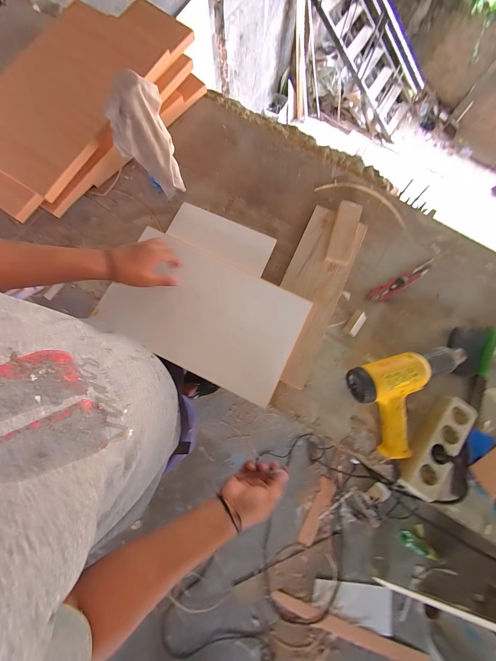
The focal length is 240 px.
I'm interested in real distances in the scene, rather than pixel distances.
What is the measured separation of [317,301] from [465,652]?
156.9 centimetres

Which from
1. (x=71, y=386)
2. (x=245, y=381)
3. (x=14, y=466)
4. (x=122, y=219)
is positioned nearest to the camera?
(x=14, y=466)

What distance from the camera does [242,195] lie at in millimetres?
613

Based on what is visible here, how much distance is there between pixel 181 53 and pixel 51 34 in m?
0.280

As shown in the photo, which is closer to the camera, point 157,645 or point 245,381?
point 245,381

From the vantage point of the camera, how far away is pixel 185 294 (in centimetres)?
51.7

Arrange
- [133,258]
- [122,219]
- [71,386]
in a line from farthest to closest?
[122,219] > [133,258] > [71,386]

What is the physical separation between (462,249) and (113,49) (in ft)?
3.019

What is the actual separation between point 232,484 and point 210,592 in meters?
1.179

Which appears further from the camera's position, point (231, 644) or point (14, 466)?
point (231, 644)

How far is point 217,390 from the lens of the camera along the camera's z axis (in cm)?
127.2

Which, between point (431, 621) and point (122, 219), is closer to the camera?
point (122, 219)

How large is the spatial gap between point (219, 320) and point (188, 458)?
100.9 centimetres

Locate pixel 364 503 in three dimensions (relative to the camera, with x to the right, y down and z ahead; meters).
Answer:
(0.556, 0.830, 1.152)

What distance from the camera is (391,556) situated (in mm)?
1162

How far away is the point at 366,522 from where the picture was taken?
3.854 ft

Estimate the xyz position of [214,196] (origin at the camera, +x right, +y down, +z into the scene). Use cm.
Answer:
(-8.6, -34.1, 61.1)

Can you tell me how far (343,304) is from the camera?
1.852 feet

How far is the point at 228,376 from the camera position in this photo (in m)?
0.490

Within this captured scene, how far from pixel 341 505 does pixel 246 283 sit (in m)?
1.272

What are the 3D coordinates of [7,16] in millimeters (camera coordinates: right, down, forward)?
(-686, -898, 688)

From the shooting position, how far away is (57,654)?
0.713ft

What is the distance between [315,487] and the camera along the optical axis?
120.5cm
